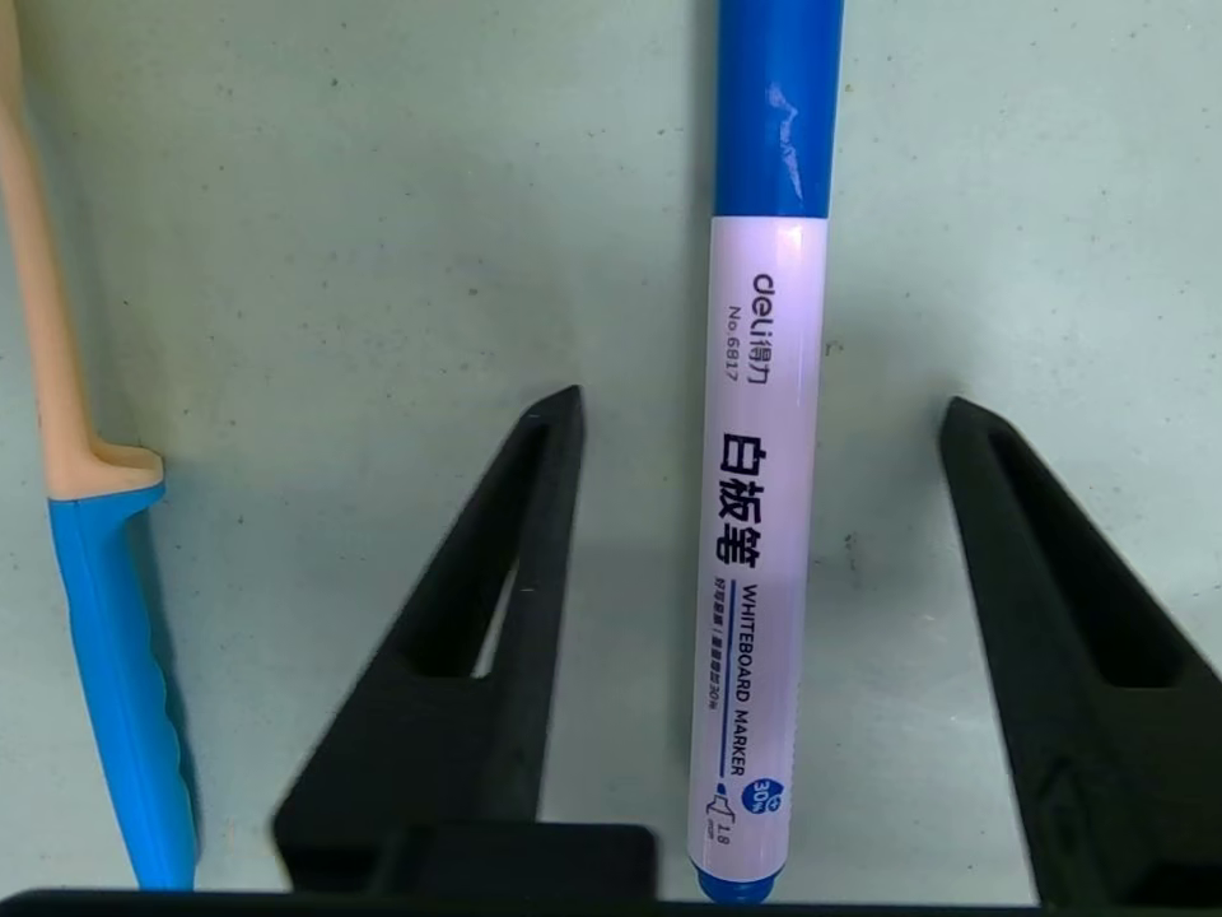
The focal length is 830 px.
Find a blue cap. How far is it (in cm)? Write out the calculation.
Pixel: (787, 138)
Edges: (716, 106), (835, 109)
Apparent size = √((835 - 716)² + (109 - 106)²) = 119 px
Physical size ≈ 1.5 cm
Distance = focal length × physical size / apparent size = 830 × 1.5 / 119 = 10.5 cm
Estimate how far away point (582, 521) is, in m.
0.122
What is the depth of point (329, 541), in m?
0.121
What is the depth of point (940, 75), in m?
0.110
